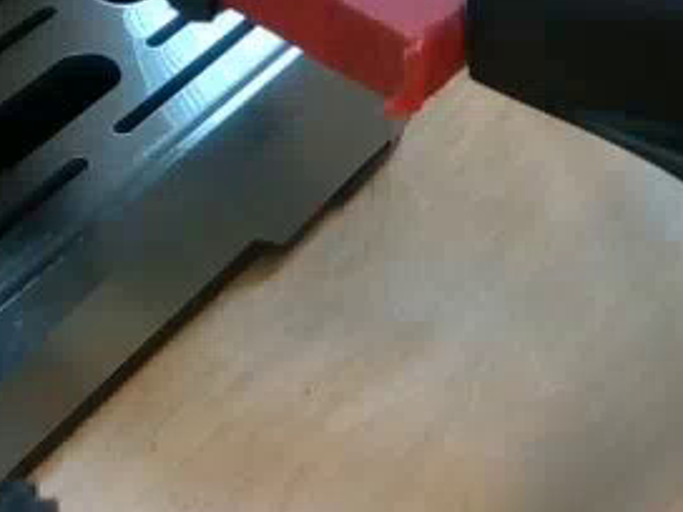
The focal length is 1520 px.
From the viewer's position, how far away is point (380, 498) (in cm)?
39.5

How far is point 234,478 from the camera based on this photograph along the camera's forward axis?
39.8 cm

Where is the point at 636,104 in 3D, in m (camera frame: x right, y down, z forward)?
(0.048, -0.025, 0.245)

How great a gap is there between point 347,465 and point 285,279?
68 mm

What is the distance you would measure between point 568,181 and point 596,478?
11.4cm

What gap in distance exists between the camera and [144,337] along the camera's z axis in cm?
39.2

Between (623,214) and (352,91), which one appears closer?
(352,91)

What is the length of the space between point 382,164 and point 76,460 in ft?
0.46

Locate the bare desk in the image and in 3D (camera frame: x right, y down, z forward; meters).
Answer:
(500, 402), at (0.044, 0.041, 0.419)

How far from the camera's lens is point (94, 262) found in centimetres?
37.5

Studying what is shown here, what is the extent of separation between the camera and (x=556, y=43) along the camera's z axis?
0.25 metres

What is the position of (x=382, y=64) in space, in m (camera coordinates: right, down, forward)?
(0.007, -0.033, 0.260)

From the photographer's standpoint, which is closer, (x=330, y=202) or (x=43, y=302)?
(x=43, y=302)

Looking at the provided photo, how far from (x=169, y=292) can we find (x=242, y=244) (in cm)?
2.9

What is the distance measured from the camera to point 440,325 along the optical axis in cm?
43.7

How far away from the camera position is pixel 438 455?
1.331 ft

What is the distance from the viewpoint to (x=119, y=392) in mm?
415

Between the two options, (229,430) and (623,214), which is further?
(623,214)
